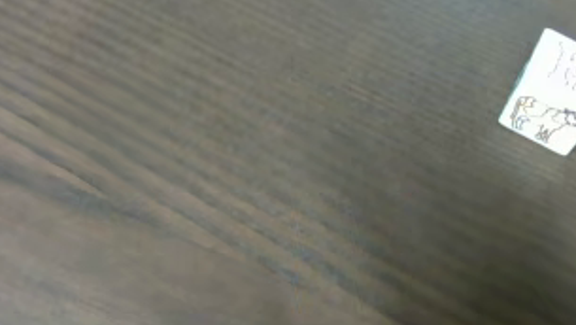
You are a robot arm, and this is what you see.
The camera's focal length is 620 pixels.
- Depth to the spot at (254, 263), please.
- roughly 19.9 centimeters
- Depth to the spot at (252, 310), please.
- roughly 19.1 centimeters
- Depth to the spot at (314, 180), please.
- roughly 21.4 centimeters
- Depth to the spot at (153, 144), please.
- roughly 21.9 centimeters
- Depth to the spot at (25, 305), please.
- roughly 19.1 centimeters
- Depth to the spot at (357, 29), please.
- roughly 25.1 centimeters
